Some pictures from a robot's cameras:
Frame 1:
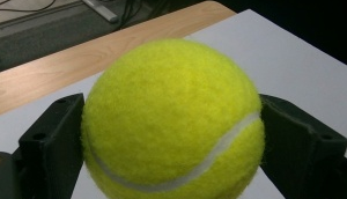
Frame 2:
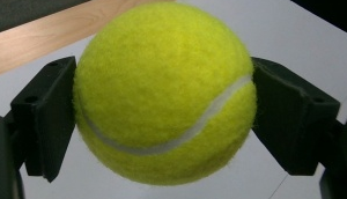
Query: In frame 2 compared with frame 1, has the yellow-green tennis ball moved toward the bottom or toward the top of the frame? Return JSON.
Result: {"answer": "toward the top"}
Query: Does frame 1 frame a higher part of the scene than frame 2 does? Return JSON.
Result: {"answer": "yes"}
